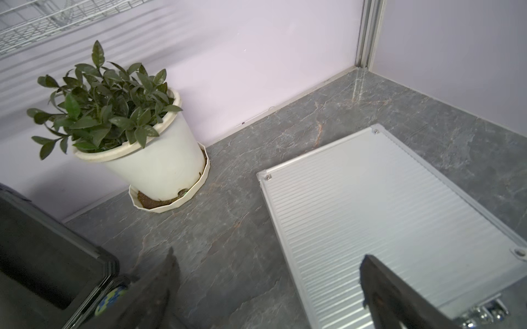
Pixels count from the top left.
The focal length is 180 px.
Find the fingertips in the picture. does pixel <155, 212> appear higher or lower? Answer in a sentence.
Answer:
Pixel <155, 212> is higher in the picture.
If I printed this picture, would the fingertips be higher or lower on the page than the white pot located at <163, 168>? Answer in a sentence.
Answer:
In the picture, the fingertips appear lower than the white pot located at <163, 168>.
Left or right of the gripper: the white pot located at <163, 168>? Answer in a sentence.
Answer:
In the photo, the white pot located at <163, 168> is found to the left of the gripper.
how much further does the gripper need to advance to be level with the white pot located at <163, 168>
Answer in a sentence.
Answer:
In the gripper's forward direction, the gap from the tips to the white pot located at <163, 168> measures 20.2 cm.
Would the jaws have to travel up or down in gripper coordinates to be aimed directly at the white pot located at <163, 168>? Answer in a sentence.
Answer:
To aim directly at the white pot located at <163, 168>, the end effector must shift, in its own frame, down.
